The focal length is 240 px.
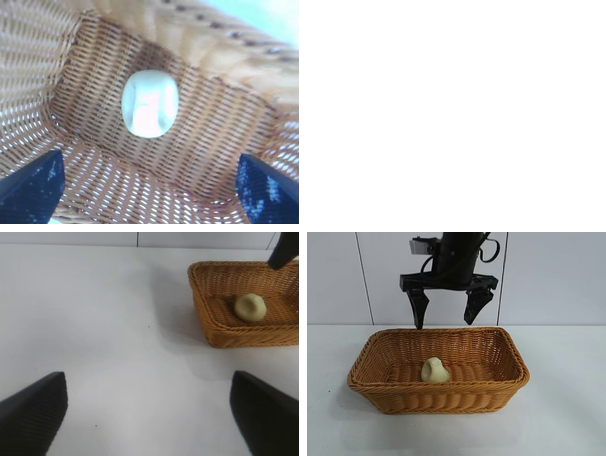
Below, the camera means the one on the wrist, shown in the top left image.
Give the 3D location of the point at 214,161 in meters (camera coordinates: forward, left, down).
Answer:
(0.250, -0.065, 0.054)

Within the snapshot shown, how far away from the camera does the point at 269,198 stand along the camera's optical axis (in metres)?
0.094

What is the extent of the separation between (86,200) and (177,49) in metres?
0.154

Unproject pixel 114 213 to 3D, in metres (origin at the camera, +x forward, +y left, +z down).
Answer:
(0.207, 0.033, 0.089)

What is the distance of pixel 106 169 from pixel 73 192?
4.2 centimetres

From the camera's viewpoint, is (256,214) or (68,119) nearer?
(256,214)

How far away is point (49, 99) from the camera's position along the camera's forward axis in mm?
250

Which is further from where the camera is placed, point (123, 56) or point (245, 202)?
point (123, 56)

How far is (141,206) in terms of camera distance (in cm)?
22.6

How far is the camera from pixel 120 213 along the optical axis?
21.1cm

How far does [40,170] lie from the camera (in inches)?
3.77

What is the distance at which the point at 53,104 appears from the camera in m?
0.253

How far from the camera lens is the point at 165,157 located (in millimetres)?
254

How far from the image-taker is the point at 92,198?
211 mm

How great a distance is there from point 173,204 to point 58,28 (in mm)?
204

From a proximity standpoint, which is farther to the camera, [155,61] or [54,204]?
[155,61]

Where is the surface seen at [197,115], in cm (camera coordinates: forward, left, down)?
(24.0, -4.6, 0.6)

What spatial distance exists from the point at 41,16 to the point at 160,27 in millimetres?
98

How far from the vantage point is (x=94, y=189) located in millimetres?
218

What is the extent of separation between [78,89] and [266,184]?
0.201 metres

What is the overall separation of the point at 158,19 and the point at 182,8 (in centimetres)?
2.8
